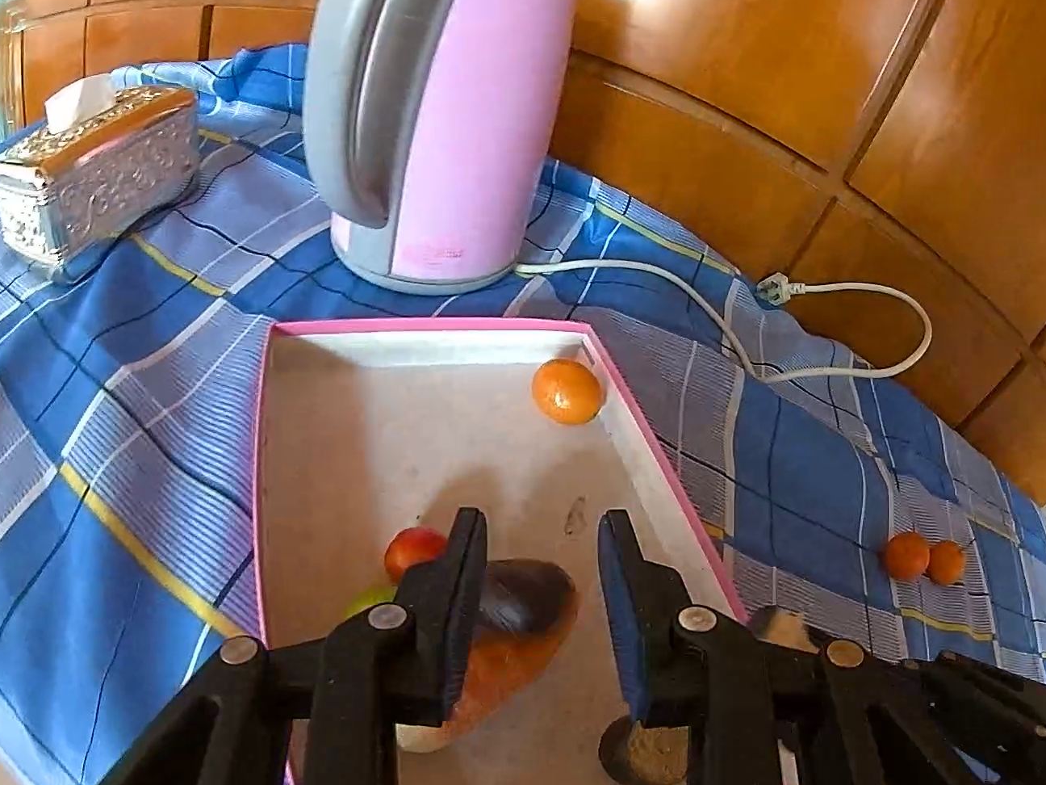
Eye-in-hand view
Flicking between left and right images of a stereo camera here, which would appear to jump more: the orange at 566,388 or the dark wrinkled fruit at 525,593?
the dark wrinkled fruit
Suppose the photo is turned upside down. Does the orange at 566,388 end up nearer the bottom than the dark wrinkled fruit at 525,593?
yes
